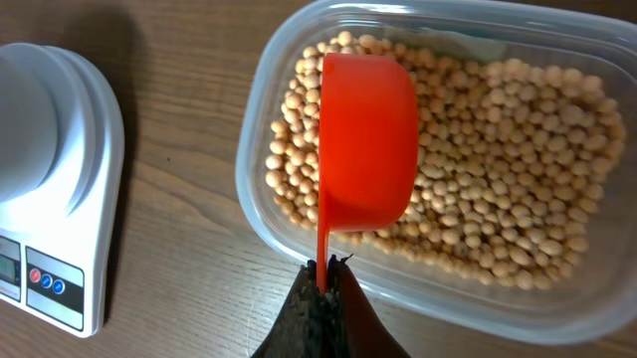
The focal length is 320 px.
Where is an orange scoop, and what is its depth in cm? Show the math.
Position in the image: (368, 129)
Edge pixels: (319, 173), (414, 175)
Span in the image = √((414 − 319)² + (175 − 173)²) = 95 px
True span ≈ 2.9 cm
Distance = focal length × true span ÷ span in the image = 320 × 2.9 ÷ 95 = 9.8 cm
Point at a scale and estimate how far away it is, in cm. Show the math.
Position in the image: (56, 220)
Edge pixels: (62, 49), (62, 328)
Span in the image = 328 − 49 = 279 px
True span ≈ 22.3 cm
Distance = focal length × true span ÷ span in the image = 320 × 22.3 ÷ 279 = 25.6 cm
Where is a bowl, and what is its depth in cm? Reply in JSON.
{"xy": [481, 30], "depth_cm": 12.5}
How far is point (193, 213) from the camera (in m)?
0.241
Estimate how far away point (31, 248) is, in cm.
26.2
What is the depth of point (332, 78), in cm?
10.0
